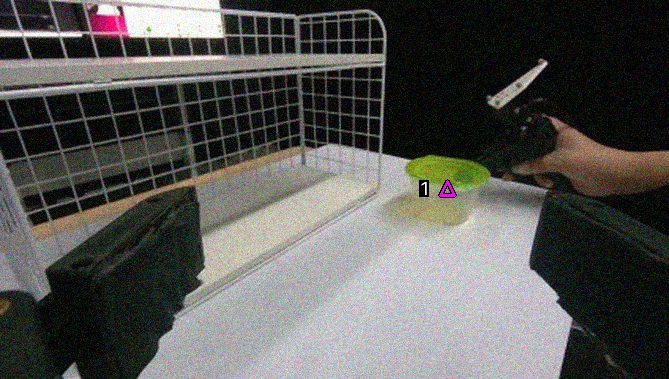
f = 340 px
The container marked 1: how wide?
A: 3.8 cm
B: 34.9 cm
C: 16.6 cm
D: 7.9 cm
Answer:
D
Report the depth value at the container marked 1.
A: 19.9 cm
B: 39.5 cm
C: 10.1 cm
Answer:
B
